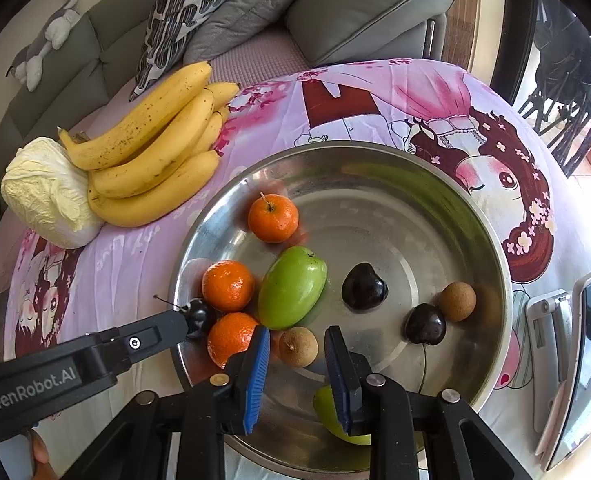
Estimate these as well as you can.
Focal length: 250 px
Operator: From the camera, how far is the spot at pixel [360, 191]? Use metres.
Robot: 0.199 m
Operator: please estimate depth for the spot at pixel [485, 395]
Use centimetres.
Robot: 9.3 cm
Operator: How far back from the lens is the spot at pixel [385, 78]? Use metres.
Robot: 0.274 m
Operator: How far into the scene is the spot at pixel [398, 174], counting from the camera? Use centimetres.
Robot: 18.0 cm
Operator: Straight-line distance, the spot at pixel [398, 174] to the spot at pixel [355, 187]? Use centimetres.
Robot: 3.7 cm
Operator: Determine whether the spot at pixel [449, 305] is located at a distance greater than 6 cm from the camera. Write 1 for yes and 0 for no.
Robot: 1
